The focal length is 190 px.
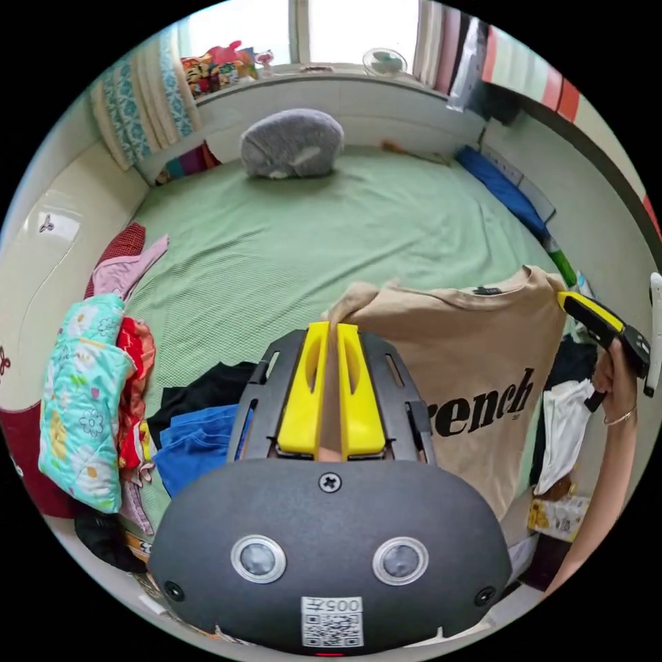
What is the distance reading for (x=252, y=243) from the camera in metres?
0.492

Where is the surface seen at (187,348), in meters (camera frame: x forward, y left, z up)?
(0.384, 0.347, -0.031)

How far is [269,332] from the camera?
39.6cm

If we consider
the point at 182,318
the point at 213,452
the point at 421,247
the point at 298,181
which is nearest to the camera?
the point at 213,452

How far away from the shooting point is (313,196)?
0.588 m

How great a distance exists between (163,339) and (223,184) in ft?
2.459

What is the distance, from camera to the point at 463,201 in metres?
0.614

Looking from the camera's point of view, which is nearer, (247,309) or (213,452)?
(213,452)

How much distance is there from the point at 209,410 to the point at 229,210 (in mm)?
668

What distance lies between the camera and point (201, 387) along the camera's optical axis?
1.019 feet

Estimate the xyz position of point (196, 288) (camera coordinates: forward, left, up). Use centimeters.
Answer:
(44.0, 36.9, 12.7)

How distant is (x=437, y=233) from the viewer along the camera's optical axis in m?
0.527

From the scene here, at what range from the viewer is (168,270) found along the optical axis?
45.8cm

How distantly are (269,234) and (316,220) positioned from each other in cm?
15.2

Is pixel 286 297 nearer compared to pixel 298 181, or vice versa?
pixel 286 297

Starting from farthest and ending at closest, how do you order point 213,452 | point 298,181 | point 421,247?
point 298,181 > point 421,247 > point 213,452

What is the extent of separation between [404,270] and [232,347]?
45.5cm

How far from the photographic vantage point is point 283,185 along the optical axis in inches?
24.35

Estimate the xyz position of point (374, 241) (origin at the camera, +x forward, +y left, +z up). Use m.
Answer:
(0.502, -0.119, 0.264)

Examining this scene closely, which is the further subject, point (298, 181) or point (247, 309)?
point (298, 181)

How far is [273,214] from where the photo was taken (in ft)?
1.783

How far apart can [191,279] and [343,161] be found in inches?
34.29

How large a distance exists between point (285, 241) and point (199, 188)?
0.706m
